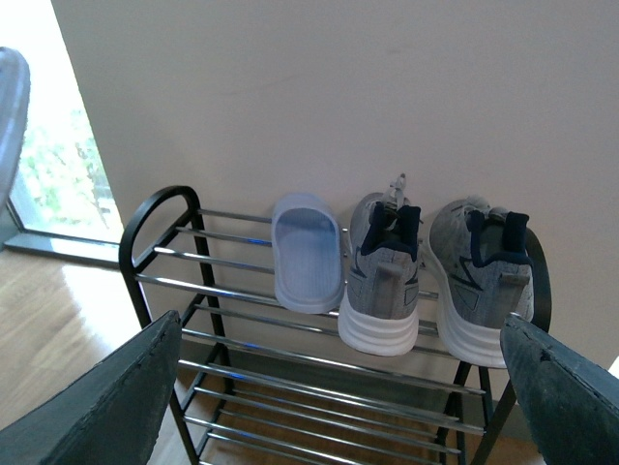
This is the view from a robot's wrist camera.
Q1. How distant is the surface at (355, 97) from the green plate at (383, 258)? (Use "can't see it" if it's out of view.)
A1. can't see it

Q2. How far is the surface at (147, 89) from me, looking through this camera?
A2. 56.3 cm.

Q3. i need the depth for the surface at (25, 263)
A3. 144.8 cm.

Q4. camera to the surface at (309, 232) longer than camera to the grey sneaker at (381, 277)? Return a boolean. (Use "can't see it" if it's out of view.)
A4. True

